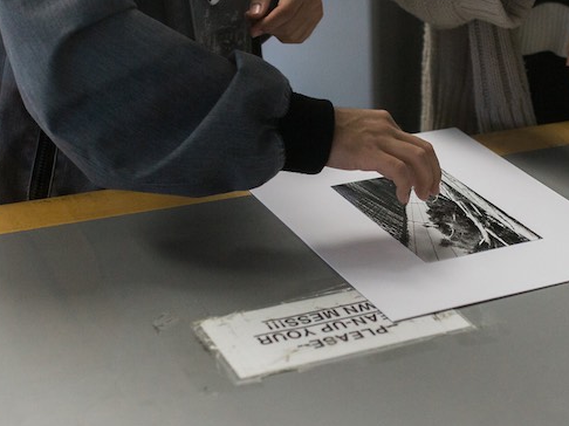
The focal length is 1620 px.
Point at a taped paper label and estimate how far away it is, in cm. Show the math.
Position in the image: (314, 331)
Edge pixels: (207, 343), (466, 321)
Size in the image = sqrt((466 - 207)**2 + (343 - 321)**2) = 260 px
True size ~ 25.6 cm
Distance from the camera = focal length * true size / size in the image = 1620 * 25.6 / 260 = 159.5 cm
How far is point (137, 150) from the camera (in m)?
1.65
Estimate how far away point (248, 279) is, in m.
1.69
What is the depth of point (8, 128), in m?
1.87
